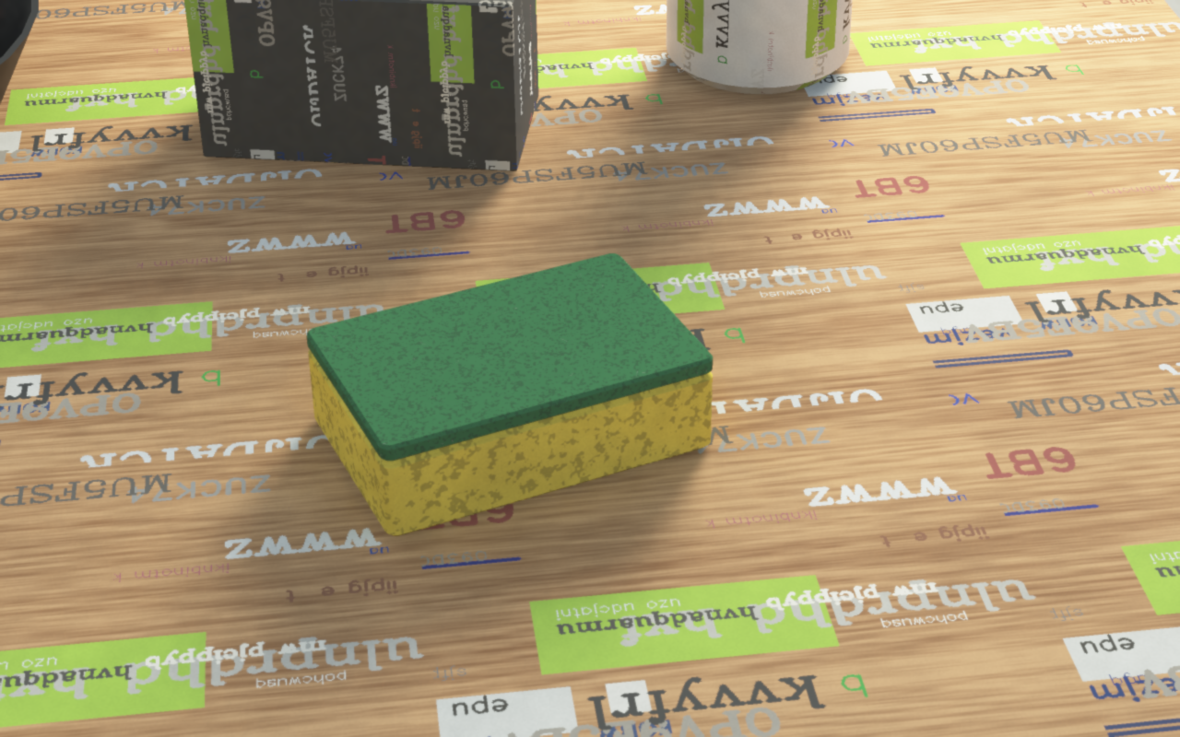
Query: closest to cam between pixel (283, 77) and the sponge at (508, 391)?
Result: the sponge at (508, 391)
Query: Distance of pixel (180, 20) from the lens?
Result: ~98.3cm
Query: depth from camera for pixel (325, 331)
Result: ~70.5cm
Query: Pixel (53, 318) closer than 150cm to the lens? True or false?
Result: true
